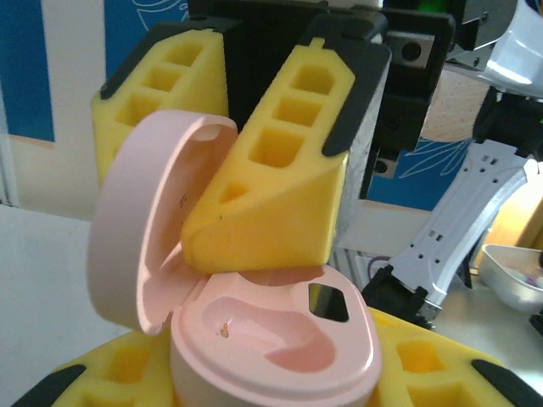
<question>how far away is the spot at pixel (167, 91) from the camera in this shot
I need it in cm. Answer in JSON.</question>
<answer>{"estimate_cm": 9.1}</answer>
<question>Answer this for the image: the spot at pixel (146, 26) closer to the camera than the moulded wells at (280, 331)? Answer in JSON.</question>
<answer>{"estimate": false}</answer>
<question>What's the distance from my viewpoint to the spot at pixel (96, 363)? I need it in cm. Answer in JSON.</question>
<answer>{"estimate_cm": 6.5}</answer>
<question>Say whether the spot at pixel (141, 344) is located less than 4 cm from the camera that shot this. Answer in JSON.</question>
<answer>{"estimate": false}</answer>
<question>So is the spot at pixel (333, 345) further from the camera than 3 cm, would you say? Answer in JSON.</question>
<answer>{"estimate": true}</answer>
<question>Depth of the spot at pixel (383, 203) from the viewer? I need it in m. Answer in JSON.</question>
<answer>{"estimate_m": 0.702}</answer>
